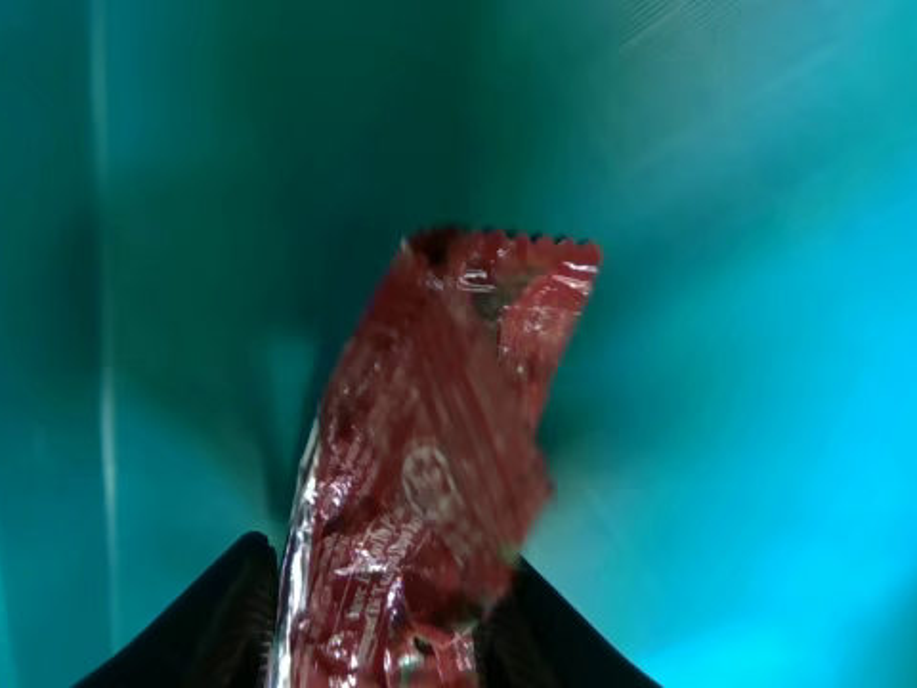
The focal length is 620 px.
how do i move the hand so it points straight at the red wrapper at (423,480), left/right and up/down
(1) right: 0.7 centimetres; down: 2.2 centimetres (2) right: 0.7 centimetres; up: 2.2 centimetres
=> (2)
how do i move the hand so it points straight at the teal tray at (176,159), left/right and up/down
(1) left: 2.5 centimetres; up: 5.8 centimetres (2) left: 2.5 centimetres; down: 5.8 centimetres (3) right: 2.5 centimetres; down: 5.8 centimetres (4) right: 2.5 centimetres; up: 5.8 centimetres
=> (1)
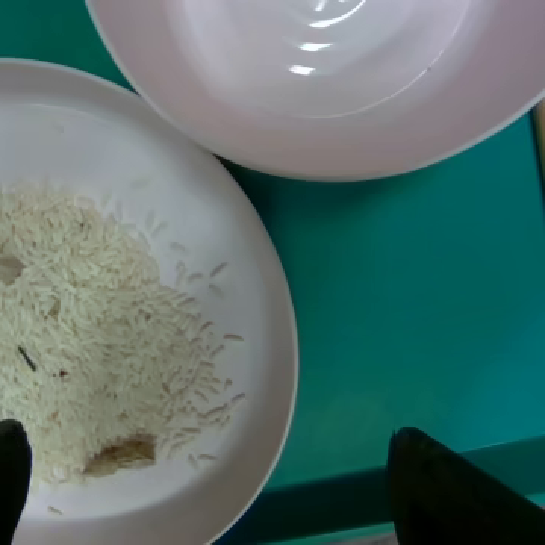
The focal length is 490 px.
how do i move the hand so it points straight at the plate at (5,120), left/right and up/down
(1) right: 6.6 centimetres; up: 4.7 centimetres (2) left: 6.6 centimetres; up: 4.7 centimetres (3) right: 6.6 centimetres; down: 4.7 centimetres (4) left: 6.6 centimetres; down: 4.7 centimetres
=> (2)
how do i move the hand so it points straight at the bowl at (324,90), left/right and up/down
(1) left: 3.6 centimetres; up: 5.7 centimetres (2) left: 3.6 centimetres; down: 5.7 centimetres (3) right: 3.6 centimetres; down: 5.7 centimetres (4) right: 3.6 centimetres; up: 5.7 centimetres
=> (4)
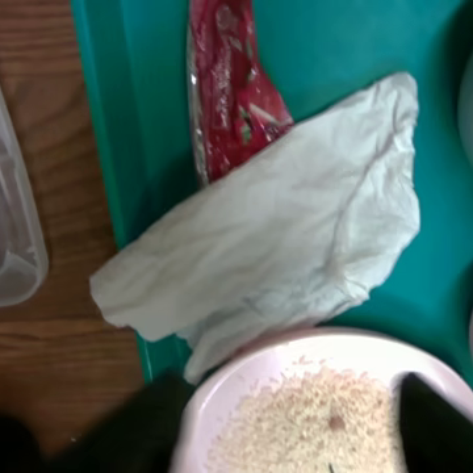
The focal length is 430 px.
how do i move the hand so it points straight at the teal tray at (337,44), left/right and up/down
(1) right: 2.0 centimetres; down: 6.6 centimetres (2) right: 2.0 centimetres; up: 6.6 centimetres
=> (2)
